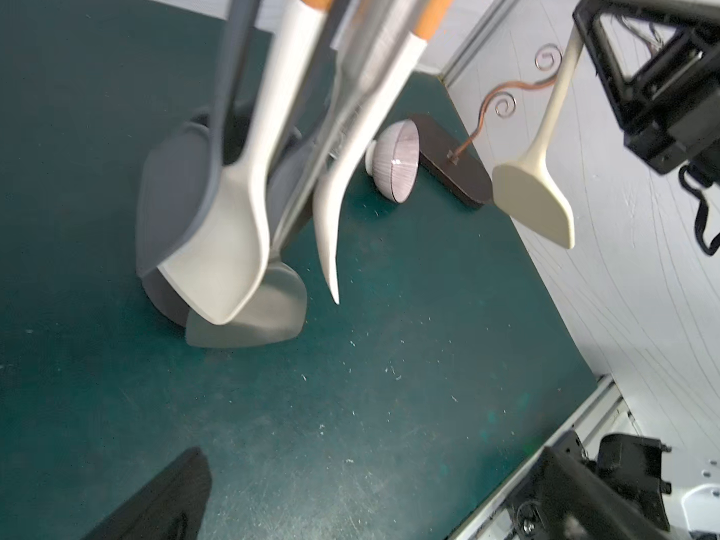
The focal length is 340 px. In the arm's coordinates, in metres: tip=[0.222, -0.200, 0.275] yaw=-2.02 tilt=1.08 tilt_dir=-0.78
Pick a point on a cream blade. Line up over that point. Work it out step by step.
Cream blade: at (532, 202)
Spot straight below the gripper: (214, 479)
Error right in the picture ≈ 0.181 m
Error up in the picture ≈ 0.194 m
Picture right, in the arm's axes = (cos(yaw), sin(yaw)) = (cos(-2.02), sin(-2.02)) = (-0.434, -0.901)
Picture up, in the arm's axes = (-sin(yaw), cos(yaw)) = (0.901, -0.434)
Move = error right × picture right + error up × picture up = 0.181 × (-0.434, -0.901) + 0.194 × (0.901, -0.434) = (0.096, -0.247) m
Goal = tip + move = (0.222, -0.200) + (0.096, -0.247) = (0.318, -0.447) m
Distance to move = √(0.096² + (-0.247)²) = 0.265 m
Lined up before the move (within 0.02 m)? 0.265 ≥ 0.02, so no
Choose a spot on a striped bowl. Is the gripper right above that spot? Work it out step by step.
Striped bowl: at (395, 160)
Spot straight below the gripper: (214, 479)
Error right in the picture ≈ 0.150 m
Error up in the picture ≈ 0.368 m
Picture right, in the arm's axes = (cos(yaw), sin(yaw)) = (cos(-2.02), sin(-2.02)) = (-0.434, -0.901)
Picture up, in the arm's axes = (-sin(yaw), cos(yaw)) = (0.901, -0.434)
Move = error right × picture right + error up × picture up = 0.150 × (-0.434, -0.901) + 0.368 × (0.901, -0.434) = (0.266, -0.295) m
Goal = tip + move = (0.222, -0.200) + (0.266, -0.295) = (0.488, -0.495) m
Distance to move = √(0.266² + (-0.295)²) = 0.397 m
Lined up (within 0.02 m)? 0.397 ≥ 0.02, so no
